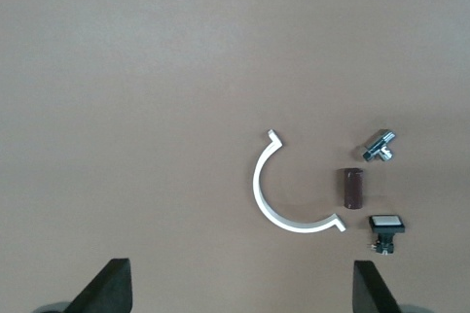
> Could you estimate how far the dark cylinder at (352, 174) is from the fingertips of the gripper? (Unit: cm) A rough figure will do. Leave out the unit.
45
